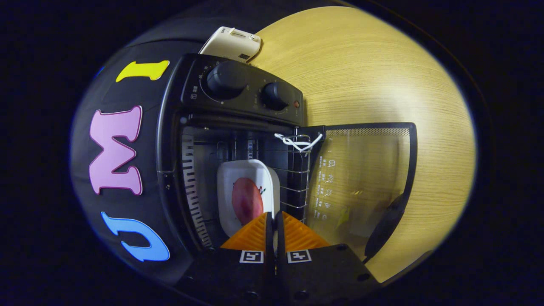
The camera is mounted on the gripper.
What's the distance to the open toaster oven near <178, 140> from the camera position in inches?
3 inches.
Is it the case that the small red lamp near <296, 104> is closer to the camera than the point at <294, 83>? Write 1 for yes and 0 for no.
1
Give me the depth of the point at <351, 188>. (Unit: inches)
6 inches.
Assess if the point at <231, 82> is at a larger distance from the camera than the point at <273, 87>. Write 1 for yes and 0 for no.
0
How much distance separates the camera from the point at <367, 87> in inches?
6 inches.
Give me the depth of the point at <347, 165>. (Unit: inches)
6 inches.
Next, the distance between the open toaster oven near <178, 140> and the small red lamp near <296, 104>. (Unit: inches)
6 inches.
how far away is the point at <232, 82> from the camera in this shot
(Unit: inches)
4 inches.
